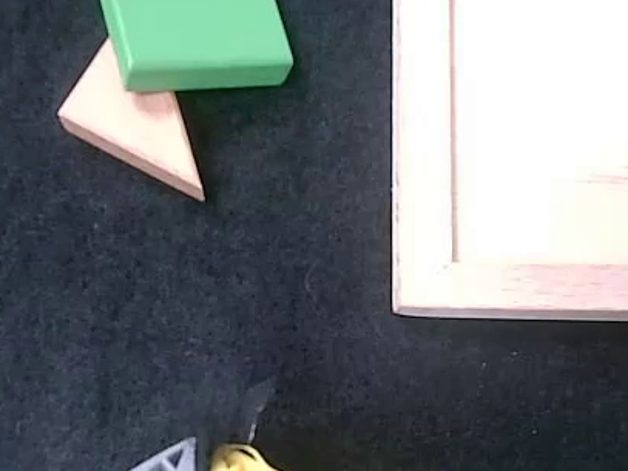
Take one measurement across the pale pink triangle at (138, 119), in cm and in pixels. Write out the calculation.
True size ≈ 2.7 cm
Endpoints: (79, 79), (192, 156)
Size in the image = √((192 - 79)² + (156 - 79)²) = 137 px
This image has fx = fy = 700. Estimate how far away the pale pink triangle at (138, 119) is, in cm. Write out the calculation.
Distance = focal length × true size / size in the image = 700 × 2.7 / 137 = 13.8 cm
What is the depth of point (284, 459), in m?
0.138
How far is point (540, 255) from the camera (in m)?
0.140
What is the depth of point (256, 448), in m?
0.138
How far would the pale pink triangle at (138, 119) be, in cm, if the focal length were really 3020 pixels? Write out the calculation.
Distance = focal length × true size / size in the image = 3020 × 2.7 / 137 = 59.5 cm
